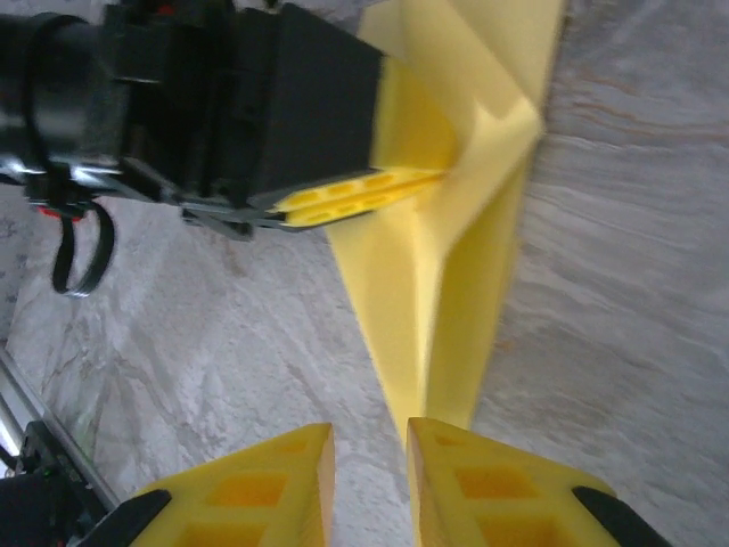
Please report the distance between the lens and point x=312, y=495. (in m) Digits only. 0.066
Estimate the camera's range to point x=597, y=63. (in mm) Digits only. 139
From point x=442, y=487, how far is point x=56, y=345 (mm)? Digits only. 457
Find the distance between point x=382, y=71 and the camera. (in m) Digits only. 0.130
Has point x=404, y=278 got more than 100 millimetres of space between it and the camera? Yep
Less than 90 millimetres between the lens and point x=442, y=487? Yep
